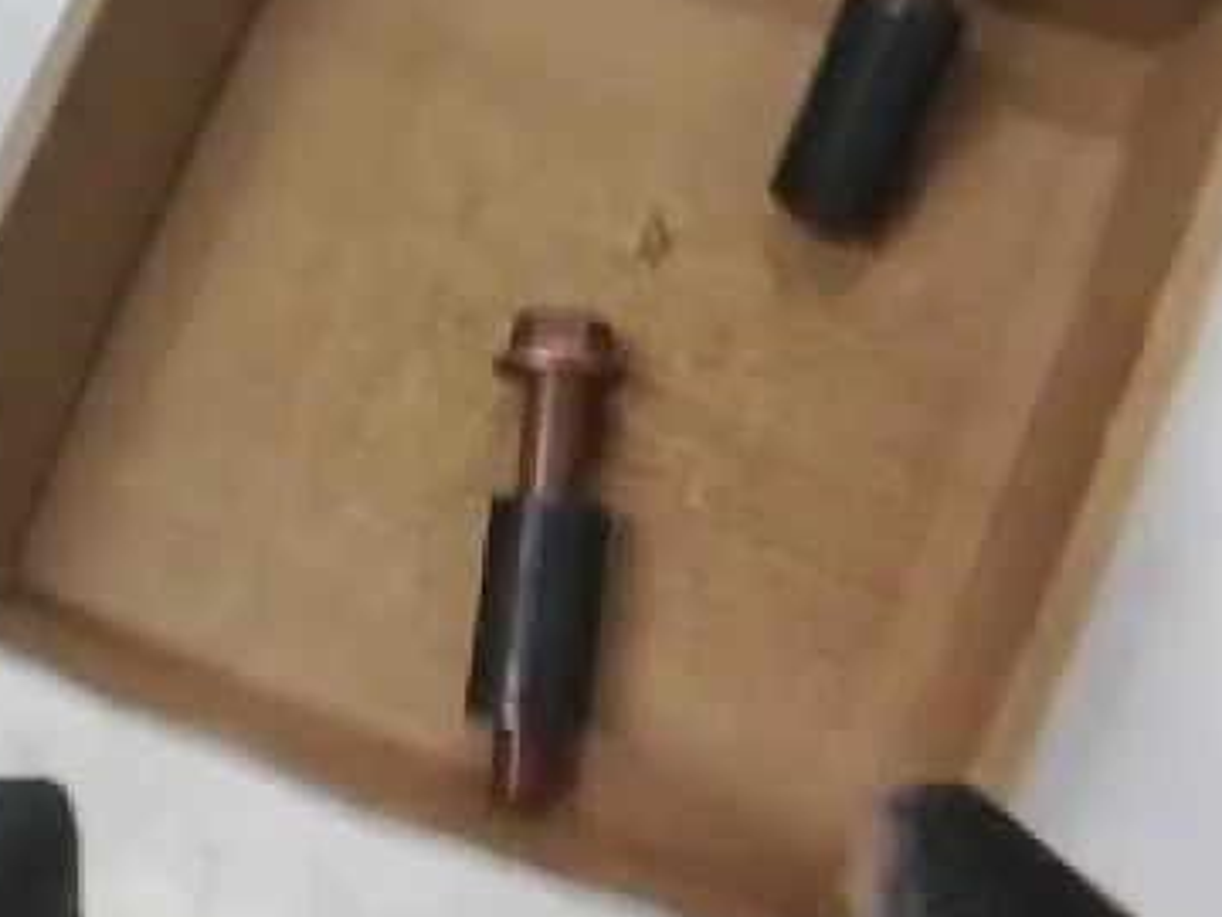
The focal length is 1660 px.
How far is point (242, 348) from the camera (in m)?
0.267
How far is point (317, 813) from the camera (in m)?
0.253
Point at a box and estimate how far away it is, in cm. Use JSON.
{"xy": [442, 28], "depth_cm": 27.5}
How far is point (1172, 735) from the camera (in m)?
0.243
